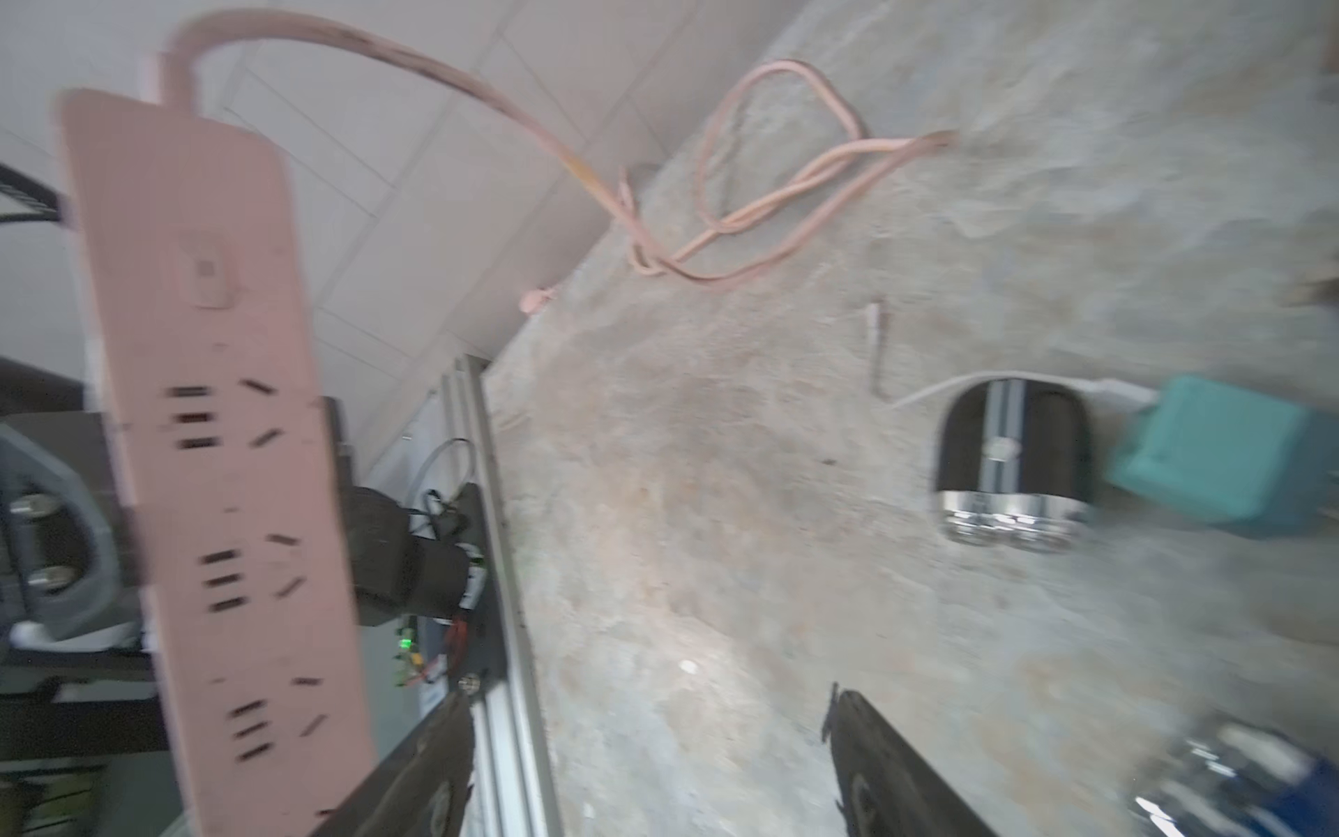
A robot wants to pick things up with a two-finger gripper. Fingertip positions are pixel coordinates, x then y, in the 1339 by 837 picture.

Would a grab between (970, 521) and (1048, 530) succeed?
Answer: No

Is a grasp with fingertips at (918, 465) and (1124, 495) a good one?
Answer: Yes

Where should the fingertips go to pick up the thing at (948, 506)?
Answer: [[916, 466], [1126, 474]]

